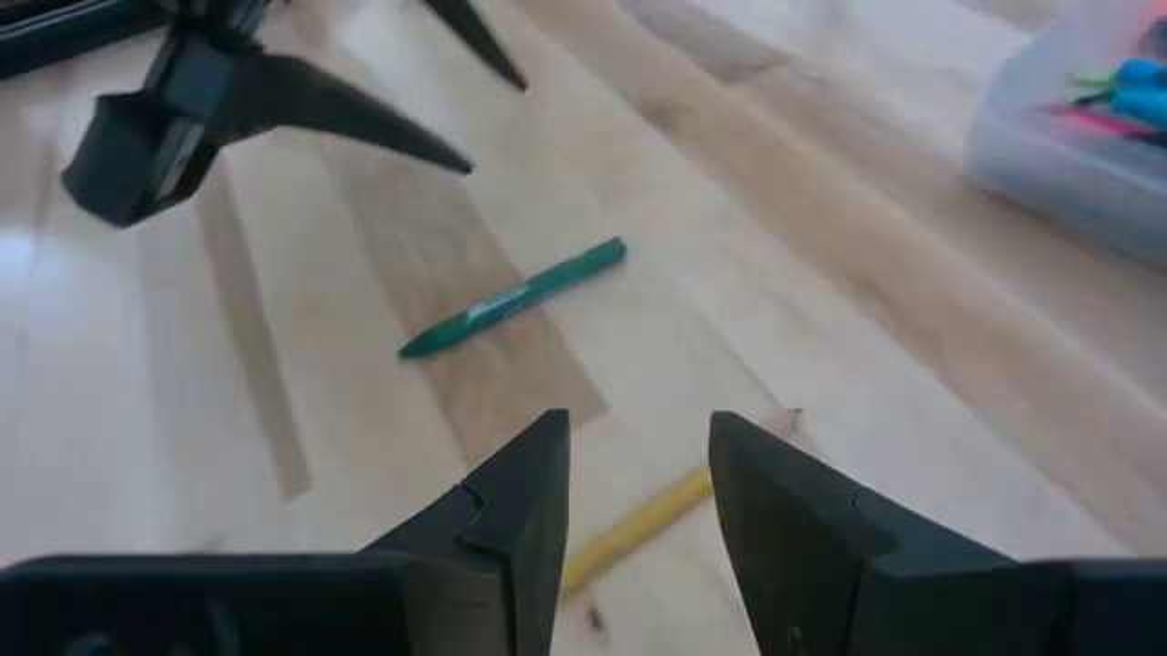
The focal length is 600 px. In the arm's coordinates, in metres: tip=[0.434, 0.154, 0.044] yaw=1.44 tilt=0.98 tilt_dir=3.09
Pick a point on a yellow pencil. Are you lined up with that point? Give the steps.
Yellow pencil: at (633, 529)
Going straight down, the gripper lands at: (650, 532)
Error right in the image ≈ -0.004 m
Error up in the image ≈ 0.000 m
Image right, in the arm's axes = (cos(yaw), sin(yaw)) = (cos(1.44), sin(1.44)) = (0.130, 0.991)
Image up, in the arm's axes = (-sin(yaw), cos(yaw)) = (-0.991, 0.130)
Move = error right * image right + error up * image up = -0.004 * (0.130, 0.991) + 0.000 * (-0.991, 0.130) = (-0.001, -0.004) m
Goal = tip + move = (0.434, 0.154) + (-0.001, -0.004) = (0.433, 0.150) m
Length of the move = sqrt((-0.001)^2 + (-0.004)^2) = 0.004 m
Lined up (within 0.02 m)? 0.004 < 0.02, so yes
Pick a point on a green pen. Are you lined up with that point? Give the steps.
Green pen: at (515, 297)
Going straight down, the gripper lands at: (650, 532)
Error right in the image ≈ -0.042 m
Error up in the image ≈ 0.081 m
Image right, in the arm's axes = (cos(yaw), sin(yaw)) = (cos(1.44), sin(1.44)) = (0.130, 0.991)
Image up, in the arm's axes = (-sin(yaw), cos(yaw)) = (-0.991, 0.130)
Move = error right * image right + error up * image up = -0.042 * (0.130, 0.991) + 0.081 * (-0.991, 0.130) = (-0.086, -0.031) m
Goal = tip + move = (0.434, 0.154) + (-0.086, -0.031) = (0.348, 0.123) m
Length of the move = sqrt((-0.086)^2 + (-0.031)^2) = 0.091 m
Lined up (within 0.02 m)? 0.091 >= 0.02, so no
